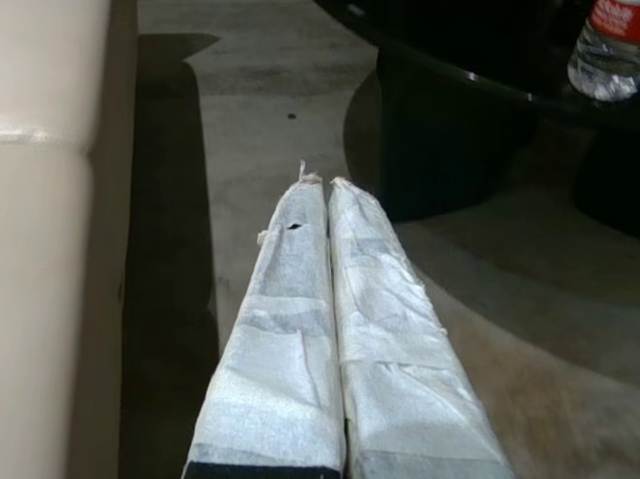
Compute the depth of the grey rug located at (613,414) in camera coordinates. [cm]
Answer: Close to 87 cm.
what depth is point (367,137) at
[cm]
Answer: Around 127 cm.
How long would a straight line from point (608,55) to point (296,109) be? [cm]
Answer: About 83 cm, straight-line.
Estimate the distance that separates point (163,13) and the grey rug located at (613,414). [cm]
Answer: Straight line: 140 cm.
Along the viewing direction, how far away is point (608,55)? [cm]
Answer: Looks like 58 cm.
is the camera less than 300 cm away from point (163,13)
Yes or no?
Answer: Yes
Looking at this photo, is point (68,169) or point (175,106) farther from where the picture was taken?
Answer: The farther one is point (175,106).
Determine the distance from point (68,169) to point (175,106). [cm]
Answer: Estimated: 86 cm.
